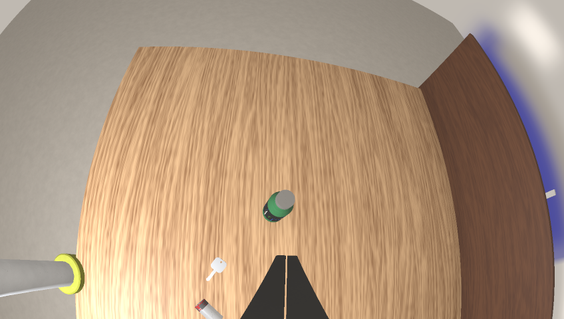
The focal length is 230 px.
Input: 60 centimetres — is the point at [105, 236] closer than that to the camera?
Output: Yes.
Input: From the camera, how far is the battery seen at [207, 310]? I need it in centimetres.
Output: Roughly 34.2 centimetres.
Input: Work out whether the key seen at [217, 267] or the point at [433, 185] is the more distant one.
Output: The point at [433, 185].
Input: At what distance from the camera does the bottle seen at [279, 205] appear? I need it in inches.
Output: Roughly 14.2 inches.
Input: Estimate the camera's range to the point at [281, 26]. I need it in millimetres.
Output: Roughly 2005 millimetres.
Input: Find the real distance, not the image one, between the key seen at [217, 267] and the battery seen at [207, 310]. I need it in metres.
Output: Roughly 0.088 metres.
